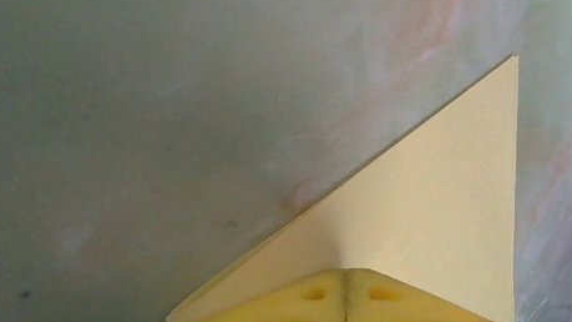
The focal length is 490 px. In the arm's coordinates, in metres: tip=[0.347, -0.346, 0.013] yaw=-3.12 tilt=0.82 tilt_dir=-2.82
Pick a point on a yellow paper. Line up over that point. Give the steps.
Yellow paper: pixel (424, 216)
Spot straight below the gripper: (345, 264)
Error right in the picture ≈ 0.024 m
Error up in the picture ≈ 0.000 m
Picture right, in the arm's axes = (cos(yaw), sin(yaw)) = (cos(-3.12), sin(-3.12)) = (-1.000, -0.022)
Picture up, in the arm's axes = (-sin(yaw), cos(yaw)) = (0.022, -1.000)
Move = error right × picture right + error up × picture up = 0.024 × (-1.000, -0.022) + 0.000 × (0.022, -1.000) = (-0.024, -0.001) m
Target = tip + move = (0.347, -0.346) + (-0.024, -0.001) = (0.323, -0.347) m
Distance to move = √((-0.024)² + (-0.001)²) = 0.024 m
Lined up to begin with (within 0.02 m)? 0.024 ≥ 0.02, so no
